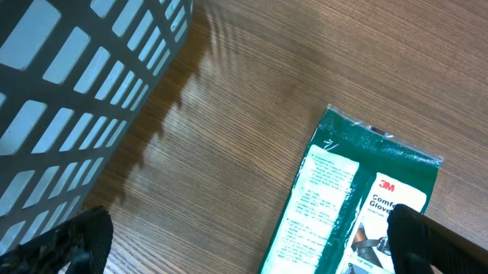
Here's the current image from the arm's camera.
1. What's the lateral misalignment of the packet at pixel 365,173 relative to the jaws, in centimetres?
11.4 centimetres right or so.
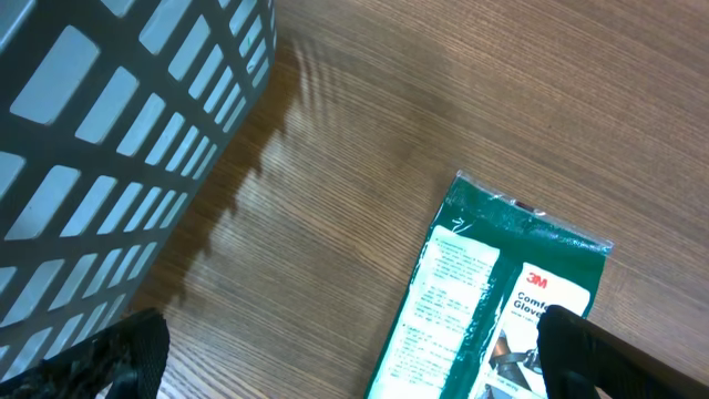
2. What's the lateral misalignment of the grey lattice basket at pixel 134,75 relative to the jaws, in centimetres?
7.5 centimetres left or so.
